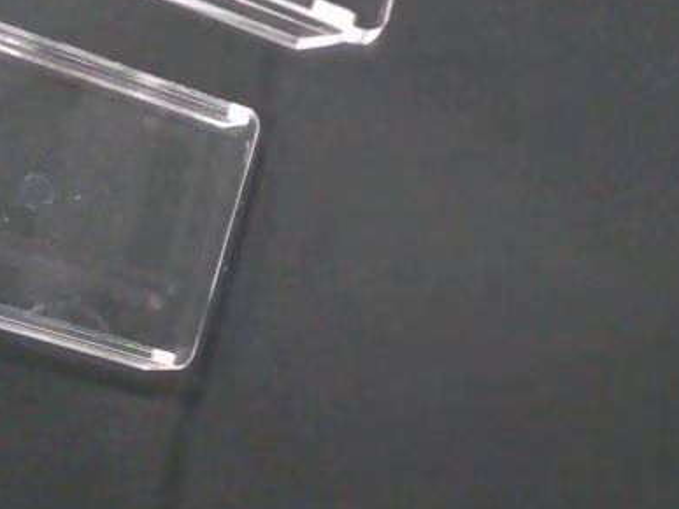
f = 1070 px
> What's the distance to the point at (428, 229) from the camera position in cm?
38.3
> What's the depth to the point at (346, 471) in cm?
34.3
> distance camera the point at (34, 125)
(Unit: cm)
35.0
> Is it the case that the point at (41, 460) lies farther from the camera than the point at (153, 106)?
No
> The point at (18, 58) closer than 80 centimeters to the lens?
Yes
